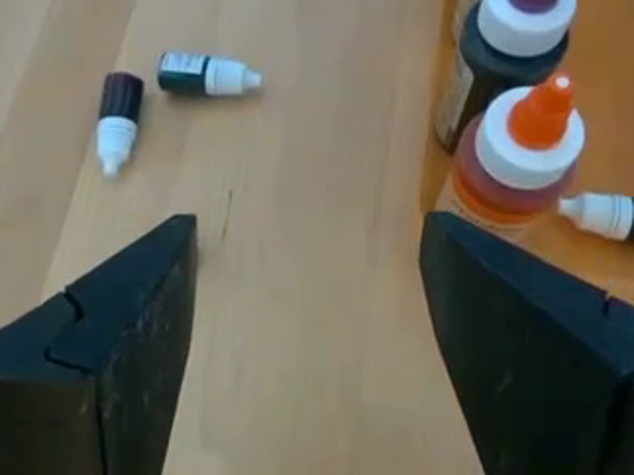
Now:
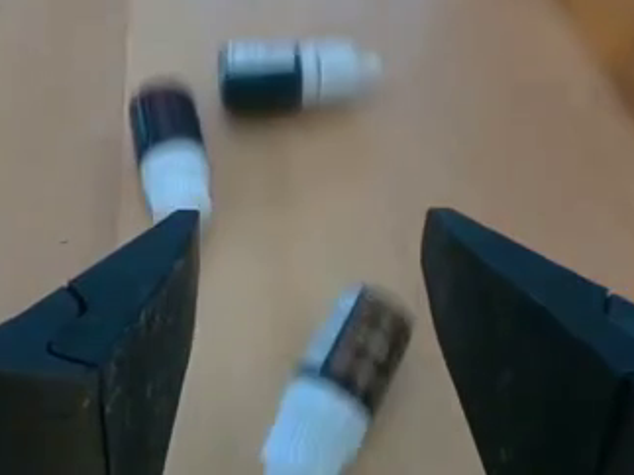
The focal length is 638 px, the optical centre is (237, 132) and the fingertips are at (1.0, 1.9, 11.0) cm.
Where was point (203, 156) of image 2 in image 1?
[134, 126]
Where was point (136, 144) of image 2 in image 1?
[101, 108]
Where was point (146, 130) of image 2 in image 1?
[108, 102]
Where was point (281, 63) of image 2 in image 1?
[195, 70]
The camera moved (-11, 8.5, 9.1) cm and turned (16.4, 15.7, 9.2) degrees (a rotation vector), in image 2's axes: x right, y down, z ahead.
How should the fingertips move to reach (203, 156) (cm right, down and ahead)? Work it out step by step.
Match in image 1: (134, 126)
Lens distortion: small
With the camera's turn undone = (134, 126) rotated by (-16.4, -15.7, -9.2) degrees = (-52, 357)
Disparity in x = -52 − 203 = -255 px
Pixels from centre = -52 − 237 = -289 px
Depth = (focal length × move right − pixels from centre × move ahead) / disparity = (638 × (-11) − (-289) × 9.1) / (-255) = (-7018 − (-2629.9)) / (-255) = -4388.1 / (-255) = 17.2 cm
Right of the camera = (x − centre x) × depth / focal length = (203 − 237) × 17.2 / 638 = -0.9 cm
Down from the camera = (y − centre y) × depth / focal length = (156 − 132) × 17.2 / 638 = 0.6 cm
Offset = (right, down, depth) − fingertips = (-0.9, 0.6, 17.2) − (1.0, 1.9, 11.0) = (-1.9, -1.3, 6.2) cm
Between the fingers? no
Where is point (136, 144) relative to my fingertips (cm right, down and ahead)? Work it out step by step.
Match in image 1: (101, 108)
Lens distortion: small
With the camera's turn undone = (101, 108) rotated by (-16.4, -15.7, -9.2) degrees = (-95, 343)
Disparity in x = -95 − 136 = -231 px
Pixels from centre = -95 − 237 = -332 px
Depth = (focal length × move right − pixels from centre × move ahead) / disparity = (638 × (-11) − (-332) × 9.1) / (-231) = (-7018 − (-3021.2)) / (-231) = -3996.8 / (-231) = 17.3 cm
Right of the camera = (x − centre x) × depth / focal length = (136 − 237) × 17.3 / 638 = -2.7 cm
Down from the camera = (y − centre y) × depth / focal length = (144 − 132) × 17.3 / 638 = 0.3 cm
Offset = (right, down, depth) − fingertips = (-2.7, 0.3, 17.3) − (1.0, 1.9, 11.0) = (-3.7, -1.6, 6.3) cm
Between the fingers? no
